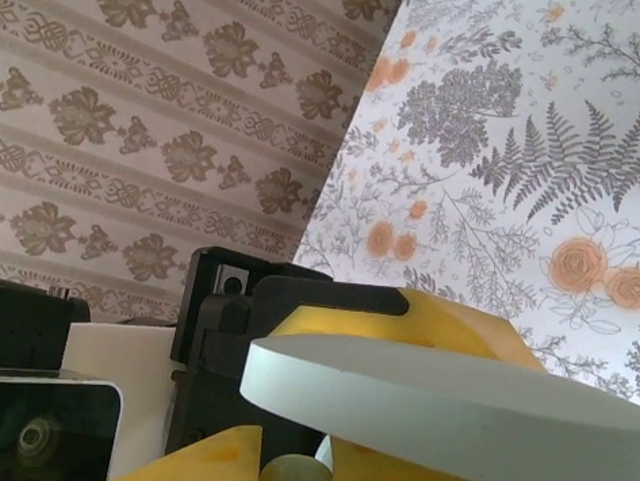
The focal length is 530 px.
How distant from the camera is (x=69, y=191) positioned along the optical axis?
609 millimetres

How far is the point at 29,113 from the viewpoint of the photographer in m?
0.56

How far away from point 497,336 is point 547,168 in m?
0.36

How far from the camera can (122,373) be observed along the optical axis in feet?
0.43

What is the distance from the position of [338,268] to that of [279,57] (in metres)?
0.29

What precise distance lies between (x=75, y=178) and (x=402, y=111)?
387mm

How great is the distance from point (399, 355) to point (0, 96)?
2.013 ft

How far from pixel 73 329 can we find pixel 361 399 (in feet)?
0.29

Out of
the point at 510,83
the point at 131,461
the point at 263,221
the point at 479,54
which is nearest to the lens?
the point at 131,461

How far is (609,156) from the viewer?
391 mm

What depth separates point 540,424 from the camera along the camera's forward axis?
53mm

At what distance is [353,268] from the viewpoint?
589 mm

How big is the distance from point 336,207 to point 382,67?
0.18 meters

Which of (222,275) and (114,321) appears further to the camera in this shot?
(114,321)

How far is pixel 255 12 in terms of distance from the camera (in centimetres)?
64.9

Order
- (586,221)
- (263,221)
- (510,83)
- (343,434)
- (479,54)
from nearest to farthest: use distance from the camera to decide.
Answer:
(343,434)
(586,221)
(510,83)
(479,54)
(263,221)

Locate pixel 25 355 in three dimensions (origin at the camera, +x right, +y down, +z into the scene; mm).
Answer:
(-62, 24, 107)

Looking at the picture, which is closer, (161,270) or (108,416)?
(108,416)

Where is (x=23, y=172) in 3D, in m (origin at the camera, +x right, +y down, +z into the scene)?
(-0.337, -0.077, 0.579)

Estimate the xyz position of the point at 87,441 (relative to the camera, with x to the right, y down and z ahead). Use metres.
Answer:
(-0.049, 0.042, 0.108)

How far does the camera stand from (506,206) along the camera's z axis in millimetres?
451

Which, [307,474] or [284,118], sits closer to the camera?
[307,474]

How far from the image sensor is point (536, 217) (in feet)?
1.39
